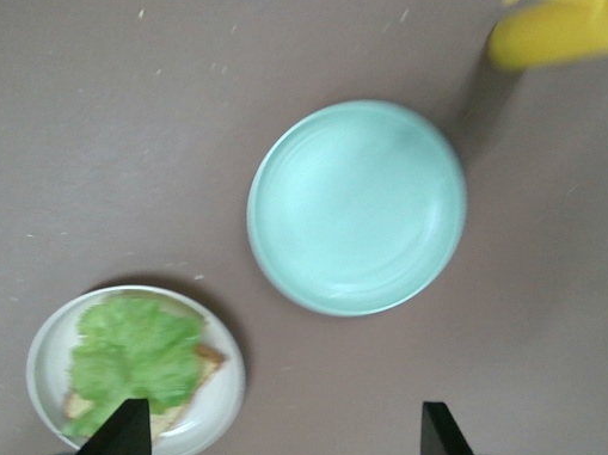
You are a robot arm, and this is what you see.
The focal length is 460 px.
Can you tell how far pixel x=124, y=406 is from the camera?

approx. 5.5 inches

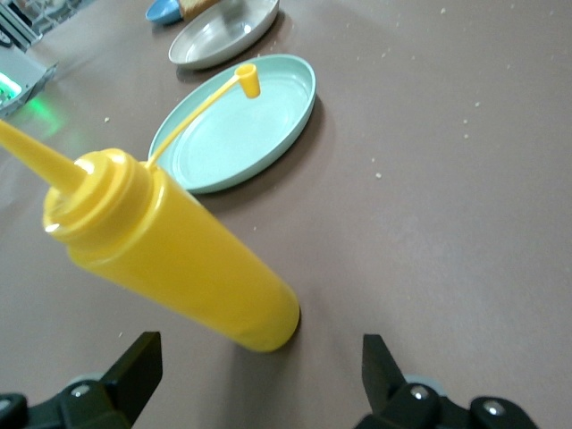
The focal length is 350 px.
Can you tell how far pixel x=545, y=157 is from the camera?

approx. 8.6 inches

